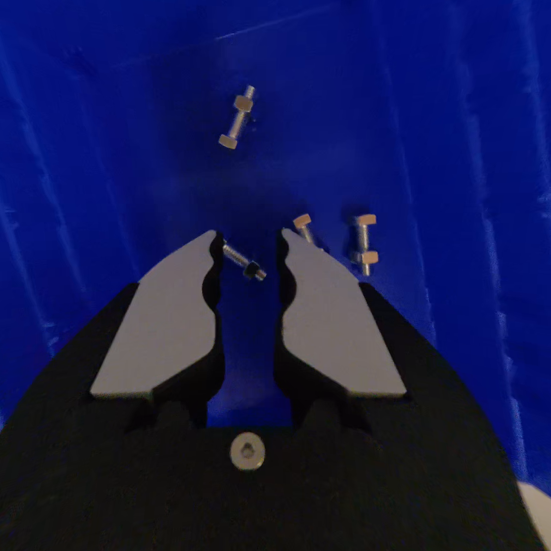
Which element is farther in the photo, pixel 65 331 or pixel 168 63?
pixel 168 63

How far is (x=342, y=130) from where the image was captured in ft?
0.567

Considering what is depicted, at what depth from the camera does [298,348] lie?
0.075 meters

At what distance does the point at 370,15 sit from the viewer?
0.160 meters

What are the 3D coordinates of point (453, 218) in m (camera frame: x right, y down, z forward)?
(0.095, -0.032, 0.161)

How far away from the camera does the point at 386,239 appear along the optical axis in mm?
191

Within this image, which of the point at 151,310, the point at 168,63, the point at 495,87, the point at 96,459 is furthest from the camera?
the point at 168,63

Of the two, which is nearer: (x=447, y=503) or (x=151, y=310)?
(x=447, y=503)

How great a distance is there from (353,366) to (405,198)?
14.8cm

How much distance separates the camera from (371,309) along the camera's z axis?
89 mm

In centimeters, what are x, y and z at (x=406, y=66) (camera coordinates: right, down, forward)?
(7.1, -11.5, 15.6)

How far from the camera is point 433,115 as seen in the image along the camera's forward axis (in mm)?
151

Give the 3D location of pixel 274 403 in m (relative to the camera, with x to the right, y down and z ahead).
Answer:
(-0.002, 0.089, 0.208)

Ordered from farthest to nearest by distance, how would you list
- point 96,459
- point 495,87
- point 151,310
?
point 495,87, point 151,310, point 96,459

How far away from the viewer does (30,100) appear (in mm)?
115

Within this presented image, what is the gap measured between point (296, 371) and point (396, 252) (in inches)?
5.78

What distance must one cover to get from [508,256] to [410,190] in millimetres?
67

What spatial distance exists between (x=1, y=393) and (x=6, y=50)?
139mm

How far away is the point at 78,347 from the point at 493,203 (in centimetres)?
17.1

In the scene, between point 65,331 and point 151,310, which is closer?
point 151,310

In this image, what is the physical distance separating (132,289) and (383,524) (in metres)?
0.082

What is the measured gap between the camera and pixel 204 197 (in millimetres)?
173

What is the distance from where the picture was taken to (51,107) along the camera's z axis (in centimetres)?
12.7
